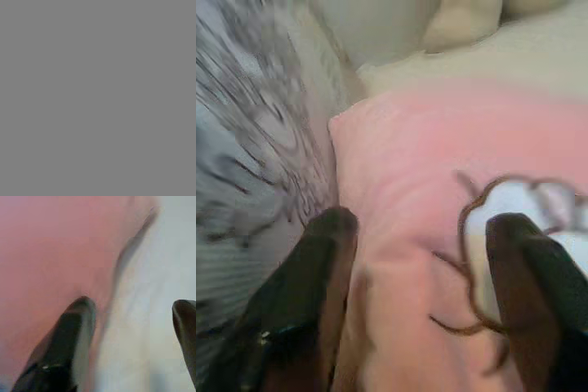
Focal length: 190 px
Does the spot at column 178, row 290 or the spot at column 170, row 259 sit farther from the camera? The spot at column 170, row 259
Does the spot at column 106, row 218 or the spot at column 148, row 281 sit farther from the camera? The spot at column 148, row 281
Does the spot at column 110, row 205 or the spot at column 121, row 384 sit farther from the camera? The spot at column 110, row 205
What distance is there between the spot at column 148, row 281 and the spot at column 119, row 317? 6.7 centimeters
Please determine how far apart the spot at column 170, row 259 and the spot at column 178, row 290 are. 6.2 centimeters
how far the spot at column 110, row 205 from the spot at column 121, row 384 16.7 centimeters
